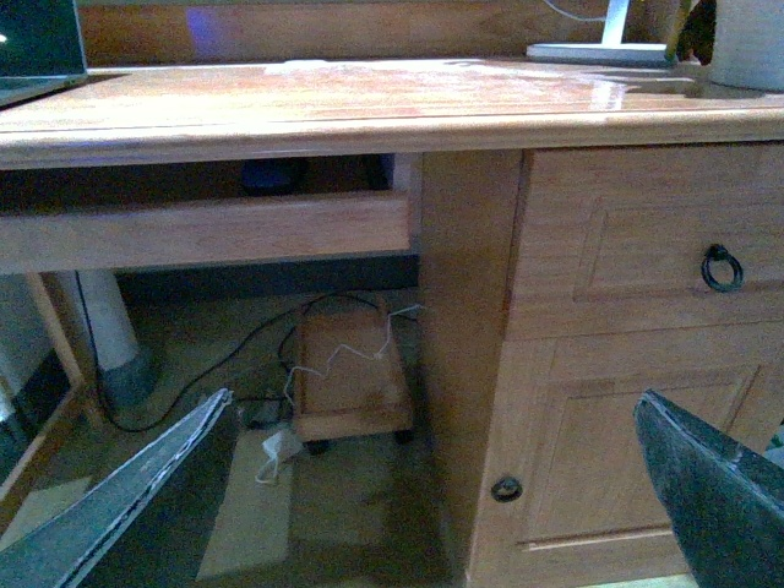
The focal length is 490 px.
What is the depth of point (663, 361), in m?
0.544
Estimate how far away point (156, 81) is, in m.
0.614
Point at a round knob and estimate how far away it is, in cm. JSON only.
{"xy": [717, 251], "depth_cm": 45.9}
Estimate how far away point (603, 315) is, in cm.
49.8
